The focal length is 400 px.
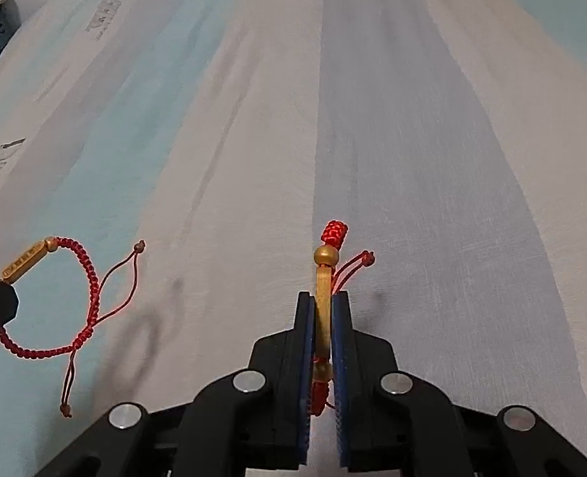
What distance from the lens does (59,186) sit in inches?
15.44

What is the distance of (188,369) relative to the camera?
229mm

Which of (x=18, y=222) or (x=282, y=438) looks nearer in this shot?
(x=282, y=438)

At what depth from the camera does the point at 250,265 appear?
0.863ft

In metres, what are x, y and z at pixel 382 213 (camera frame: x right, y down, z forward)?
(0.060, -0.017, 0.263)

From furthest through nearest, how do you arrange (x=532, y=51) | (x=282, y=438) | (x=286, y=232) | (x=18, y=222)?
(x=18, y=222) → (x=532, y=51) → (x=286, y=232) → (x=282, y=438)

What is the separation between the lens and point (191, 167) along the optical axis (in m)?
0.345

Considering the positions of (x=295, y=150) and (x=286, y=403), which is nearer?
(x=286, y=403)

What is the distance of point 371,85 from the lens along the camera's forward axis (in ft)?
1.175

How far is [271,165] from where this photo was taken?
319 millimetres

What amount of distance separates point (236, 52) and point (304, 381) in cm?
48.1

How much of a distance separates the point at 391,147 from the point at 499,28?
26.6cm

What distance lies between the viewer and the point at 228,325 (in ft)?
0.789

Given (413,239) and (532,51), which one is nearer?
(413,239)

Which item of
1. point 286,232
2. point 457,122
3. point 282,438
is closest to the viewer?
point 282,438

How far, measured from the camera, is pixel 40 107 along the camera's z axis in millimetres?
570

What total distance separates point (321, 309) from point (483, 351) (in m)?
0.127

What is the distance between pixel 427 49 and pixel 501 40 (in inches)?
3.76

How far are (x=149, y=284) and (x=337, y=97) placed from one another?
0.238 meters

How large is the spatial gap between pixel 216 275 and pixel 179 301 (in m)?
0.032

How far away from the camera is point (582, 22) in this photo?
366 mm

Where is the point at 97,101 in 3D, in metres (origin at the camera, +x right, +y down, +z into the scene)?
(-0.290, -0.192, 0.500)

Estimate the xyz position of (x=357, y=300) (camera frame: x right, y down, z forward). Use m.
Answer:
(0.037, 0.037, 0.230)
